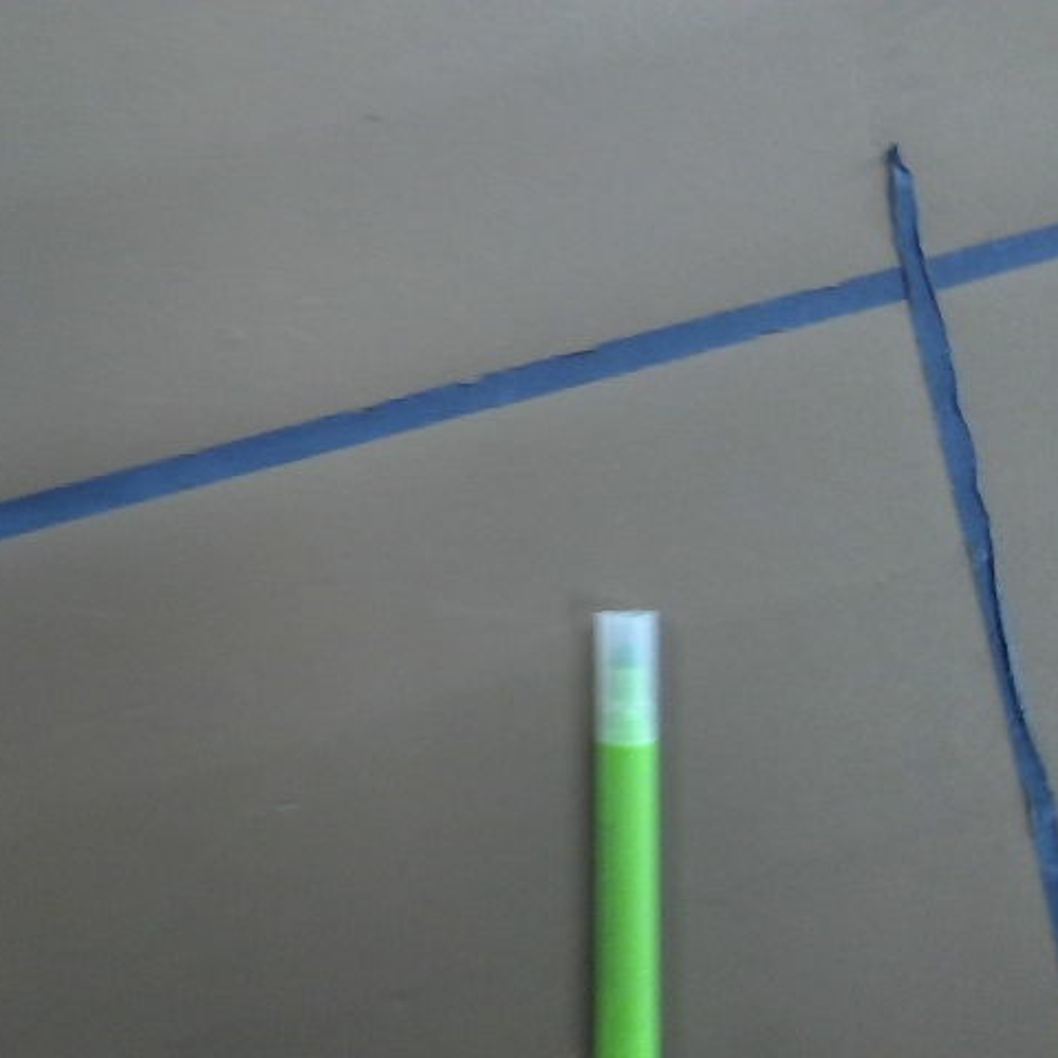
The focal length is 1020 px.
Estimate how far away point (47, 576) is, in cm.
28.2
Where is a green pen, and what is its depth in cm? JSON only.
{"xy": [624, 633], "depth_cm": 29.2}
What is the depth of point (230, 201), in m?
0.282
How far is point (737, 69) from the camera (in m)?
0.293
